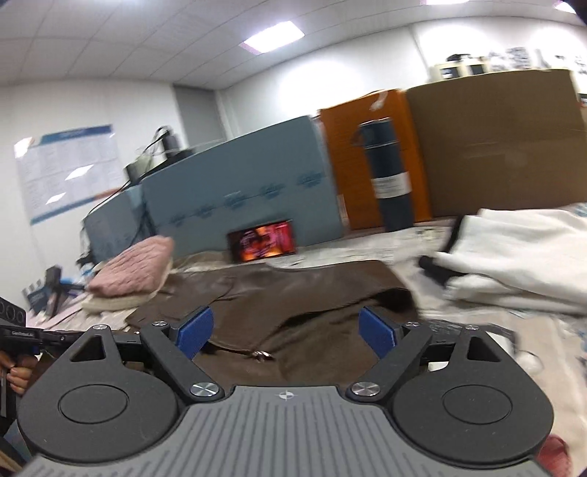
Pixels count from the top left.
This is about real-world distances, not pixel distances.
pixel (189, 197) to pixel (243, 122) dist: 4042 millimeters.
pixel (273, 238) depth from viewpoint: 589 millimeters.
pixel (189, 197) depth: 627 millimeters.
